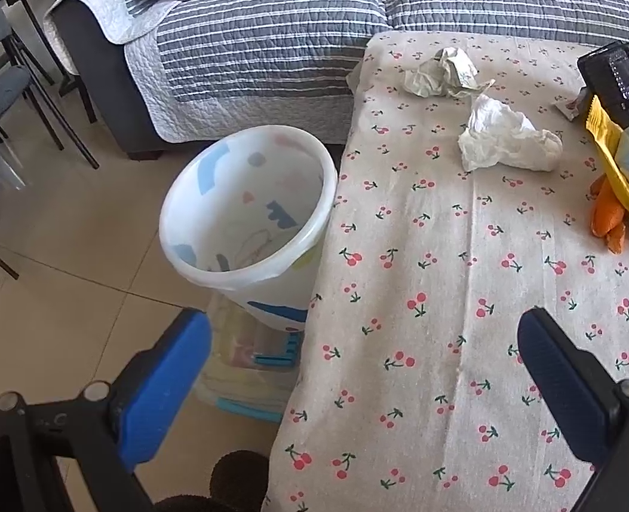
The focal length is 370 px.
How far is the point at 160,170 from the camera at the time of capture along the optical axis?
3.027 ft

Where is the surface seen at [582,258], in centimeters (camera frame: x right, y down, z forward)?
(19.9, 0.8, 22.4)

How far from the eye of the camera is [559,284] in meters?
0.220

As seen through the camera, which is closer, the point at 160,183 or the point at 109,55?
the point at 109,55

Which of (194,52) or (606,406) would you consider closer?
(606,406)

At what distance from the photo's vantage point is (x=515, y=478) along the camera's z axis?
16.1 cm

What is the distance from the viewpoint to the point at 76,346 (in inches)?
26.41

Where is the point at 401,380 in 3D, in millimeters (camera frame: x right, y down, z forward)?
(52, 78, 216)

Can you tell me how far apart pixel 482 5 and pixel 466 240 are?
419 millimetres

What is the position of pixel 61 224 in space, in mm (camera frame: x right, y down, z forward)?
(-765, -66, 914)

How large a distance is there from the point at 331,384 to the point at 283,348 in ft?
0.780

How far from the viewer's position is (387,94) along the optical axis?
38.5cm

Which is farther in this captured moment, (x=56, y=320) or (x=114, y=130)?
(x=114, y=130)

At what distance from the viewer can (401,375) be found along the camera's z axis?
8.59 inches

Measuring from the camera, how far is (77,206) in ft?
3.070

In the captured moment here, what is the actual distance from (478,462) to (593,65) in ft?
1.098

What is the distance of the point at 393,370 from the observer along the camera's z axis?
0.728 ft

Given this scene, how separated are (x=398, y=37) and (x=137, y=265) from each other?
68.3cm

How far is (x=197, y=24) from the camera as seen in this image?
55.6cm

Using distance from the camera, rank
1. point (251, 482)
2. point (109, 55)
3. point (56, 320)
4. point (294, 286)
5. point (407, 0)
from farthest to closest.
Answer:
1. point (56, 320)
2. point (109, 55)
3. point (407, 0)
4. point (251, 482)
5. point (294, 286)

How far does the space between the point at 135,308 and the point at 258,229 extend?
380 mm

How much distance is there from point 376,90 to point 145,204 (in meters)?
0.691

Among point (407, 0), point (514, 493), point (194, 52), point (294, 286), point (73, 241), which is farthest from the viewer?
point (73, 241)
